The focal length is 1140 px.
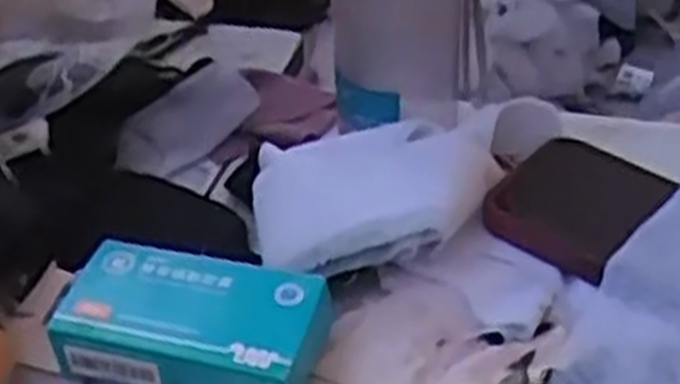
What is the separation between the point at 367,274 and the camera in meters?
0.497

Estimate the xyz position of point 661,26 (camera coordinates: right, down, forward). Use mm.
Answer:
(471, -242, 1643)

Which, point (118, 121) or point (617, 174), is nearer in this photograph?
point (617, 174)

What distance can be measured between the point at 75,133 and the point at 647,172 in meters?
0.287

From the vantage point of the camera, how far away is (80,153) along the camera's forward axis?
0.574m

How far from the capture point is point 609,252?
0.498m

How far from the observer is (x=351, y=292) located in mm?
498

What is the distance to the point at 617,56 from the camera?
1.571 m

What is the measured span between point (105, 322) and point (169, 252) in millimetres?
43

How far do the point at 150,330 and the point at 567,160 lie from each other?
224mm

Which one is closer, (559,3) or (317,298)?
(317,298)

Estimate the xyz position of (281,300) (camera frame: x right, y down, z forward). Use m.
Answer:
(-0.024, 0.044, 0.462)

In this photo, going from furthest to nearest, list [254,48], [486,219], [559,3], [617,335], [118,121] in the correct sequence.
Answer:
[559,3] > [254,48] > [118,121] > [486,219] > [617,335]

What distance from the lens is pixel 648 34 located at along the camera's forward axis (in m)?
1.621

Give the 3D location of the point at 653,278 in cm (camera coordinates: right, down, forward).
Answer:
(13.3, 3.7, 48.1)

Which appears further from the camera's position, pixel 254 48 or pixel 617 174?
pixel 254 48

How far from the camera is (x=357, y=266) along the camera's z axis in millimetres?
489

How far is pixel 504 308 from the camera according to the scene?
1.572ft

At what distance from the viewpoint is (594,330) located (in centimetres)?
46.9

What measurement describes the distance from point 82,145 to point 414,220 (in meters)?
0.194

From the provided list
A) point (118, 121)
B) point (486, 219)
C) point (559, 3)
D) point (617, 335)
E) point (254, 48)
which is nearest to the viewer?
point (617, 335)

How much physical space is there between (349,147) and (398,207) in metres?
0.067

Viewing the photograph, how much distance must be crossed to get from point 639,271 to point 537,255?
0.156 ft
